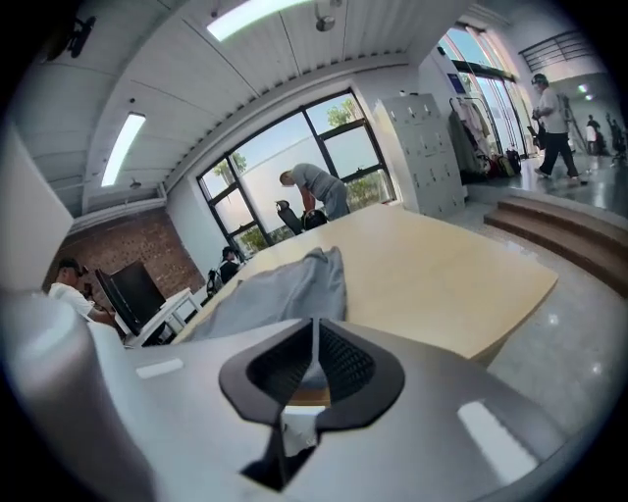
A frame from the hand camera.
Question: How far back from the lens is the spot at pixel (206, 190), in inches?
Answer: 102.9 inches

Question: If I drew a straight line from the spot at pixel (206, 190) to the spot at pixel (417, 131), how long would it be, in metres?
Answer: 3.890 metres

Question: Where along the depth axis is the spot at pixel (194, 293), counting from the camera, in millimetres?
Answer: 2726 millimetres

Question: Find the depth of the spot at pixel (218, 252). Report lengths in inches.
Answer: 111.0 inches

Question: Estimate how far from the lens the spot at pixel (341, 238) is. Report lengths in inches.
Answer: 24.5 inches

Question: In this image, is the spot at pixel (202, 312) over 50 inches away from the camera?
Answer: No

